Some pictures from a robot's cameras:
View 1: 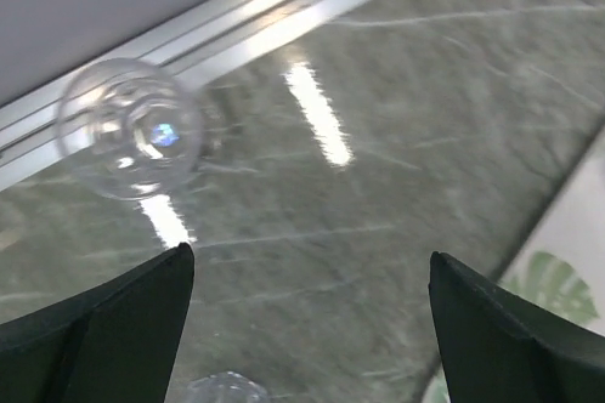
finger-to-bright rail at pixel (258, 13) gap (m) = 0.20
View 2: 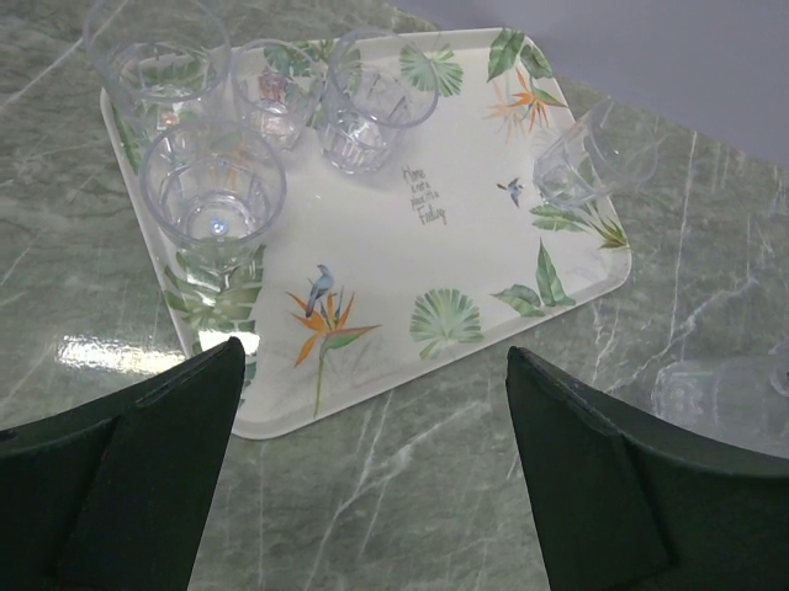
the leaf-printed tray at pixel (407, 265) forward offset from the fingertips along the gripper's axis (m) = 0.21
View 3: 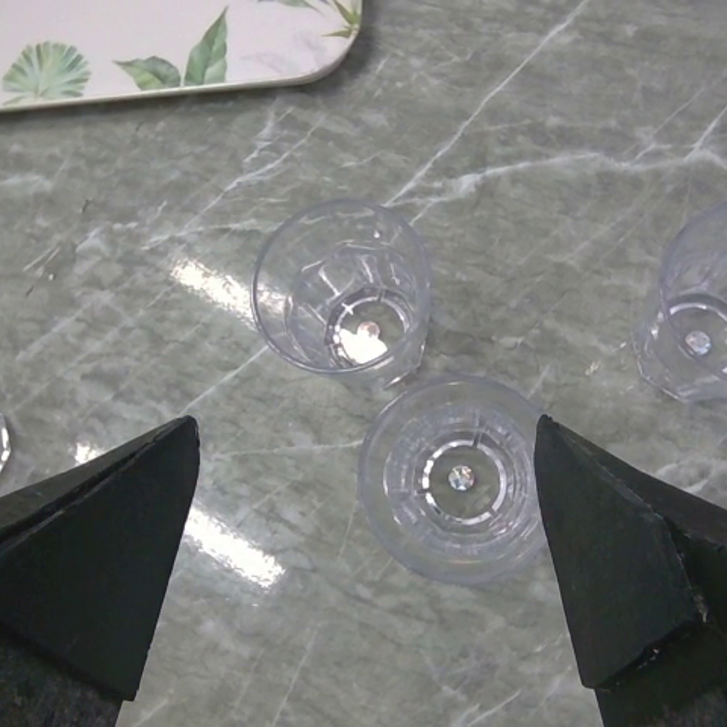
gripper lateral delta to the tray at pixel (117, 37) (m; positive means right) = -0.19
